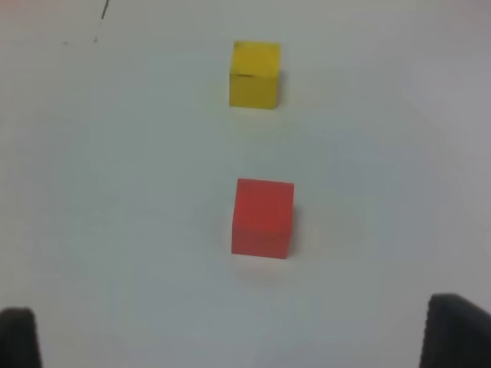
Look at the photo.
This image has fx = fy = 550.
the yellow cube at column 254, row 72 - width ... 1.6 in
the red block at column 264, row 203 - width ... 1.5 in
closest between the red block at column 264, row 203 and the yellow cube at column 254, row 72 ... The red block
